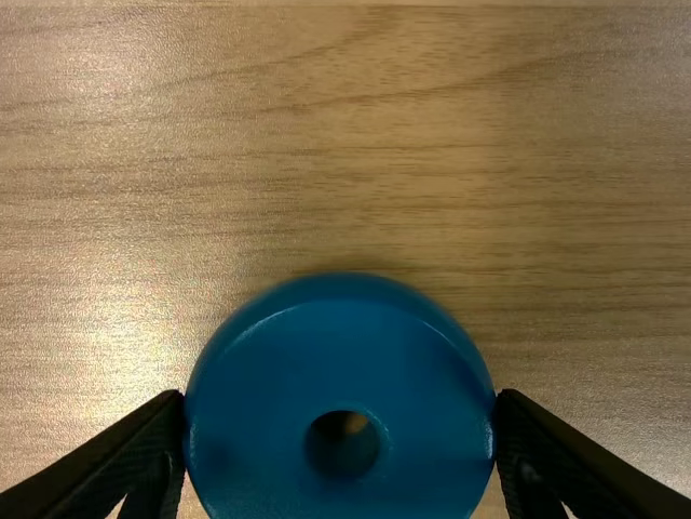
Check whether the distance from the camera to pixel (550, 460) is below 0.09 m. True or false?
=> True
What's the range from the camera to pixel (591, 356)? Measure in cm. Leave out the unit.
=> 10.2
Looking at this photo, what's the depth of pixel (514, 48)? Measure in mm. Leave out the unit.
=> 92
